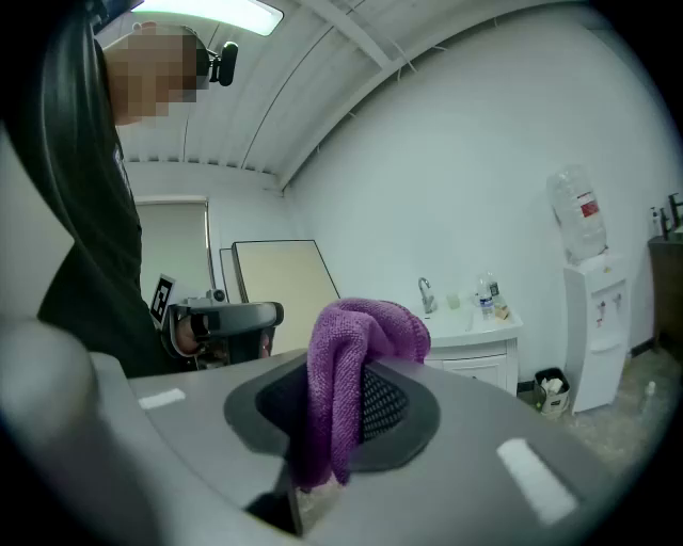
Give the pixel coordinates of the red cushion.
Not in this picture.
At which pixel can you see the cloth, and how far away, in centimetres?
353,373, 8 cm
